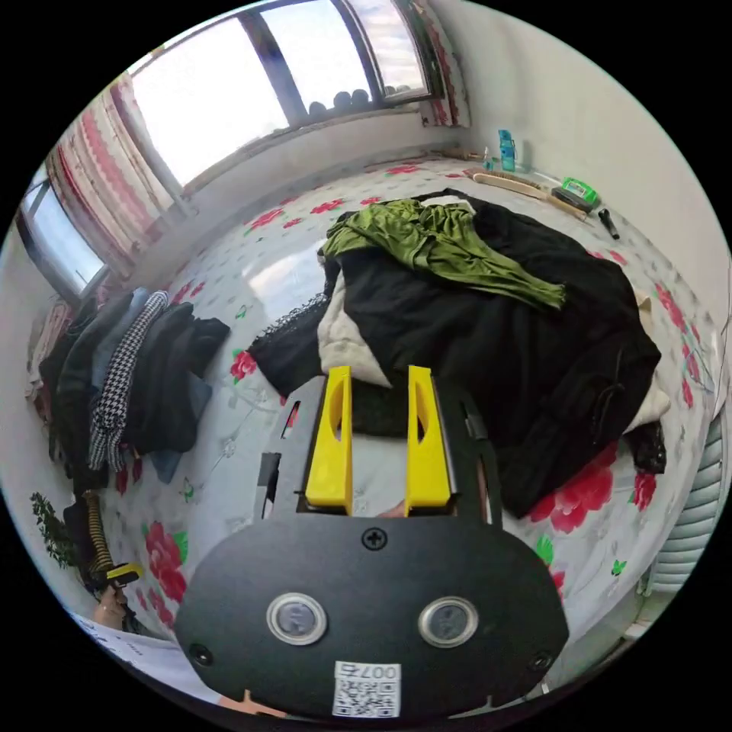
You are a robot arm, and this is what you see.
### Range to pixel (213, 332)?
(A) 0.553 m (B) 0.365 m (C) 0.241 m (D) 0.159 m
(A)

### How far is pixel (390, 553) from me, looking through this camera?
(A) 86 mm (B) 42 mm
(B)

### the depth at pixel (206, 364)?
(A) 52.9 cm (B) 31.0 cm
(A)

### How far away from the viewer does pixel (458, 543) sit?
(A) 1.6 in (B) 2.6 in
(A)

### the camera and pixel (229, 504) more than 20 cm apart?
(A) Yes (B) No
(A)

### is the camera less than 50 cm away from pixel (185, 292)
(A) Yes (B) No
(B)

